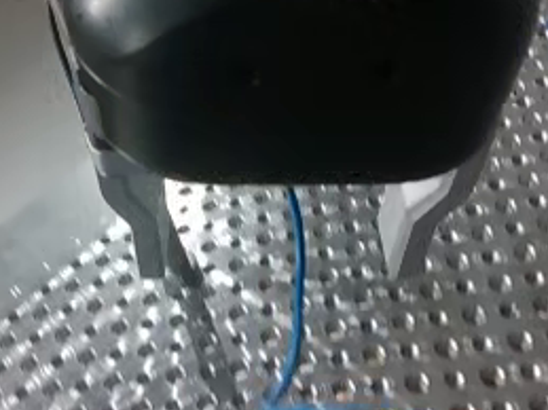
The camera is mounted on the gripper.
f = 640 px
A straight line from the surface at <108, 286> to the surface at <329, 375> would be 5in long.
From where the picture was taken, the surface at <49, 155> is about 60in away.
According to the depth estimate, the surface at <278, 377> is 10in from the camera.
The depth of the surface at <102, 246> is 13in.
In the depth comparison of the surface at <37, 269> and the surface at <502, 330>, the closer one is the surface at <502, 330>.
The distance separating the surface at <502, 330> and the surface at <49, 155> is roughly 55in.
